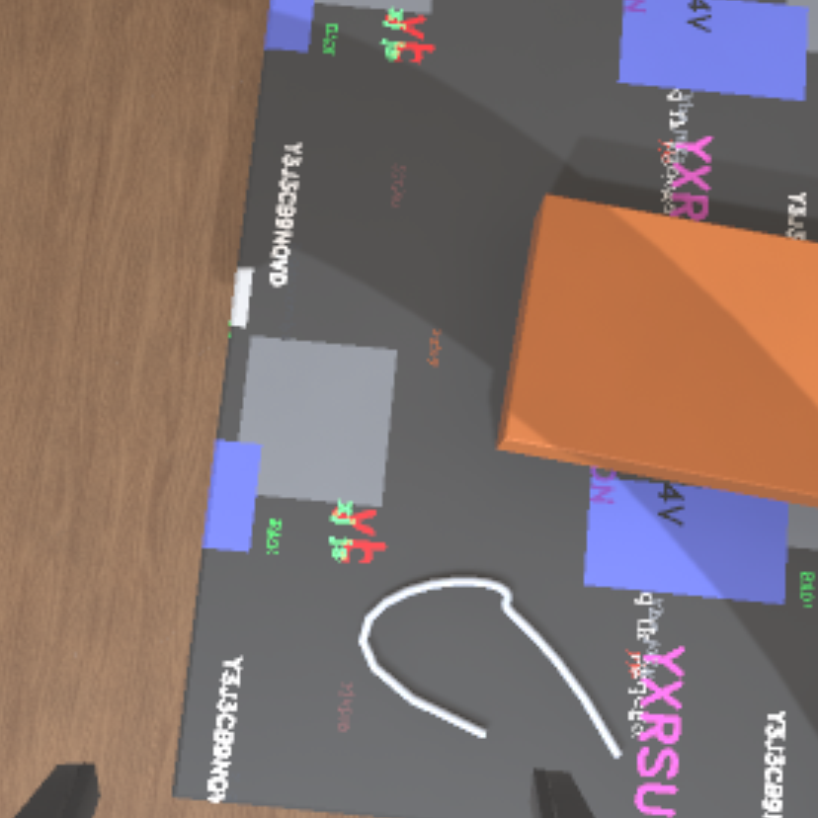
| the box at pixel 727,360 lateral side relative to the gripper | right |
| the spot at pixel 306,164 or the spot at pixel 274,783 nearest fingertips | spot at pixel 274,783 |
| estimated depth of the box (mm) | 348 |
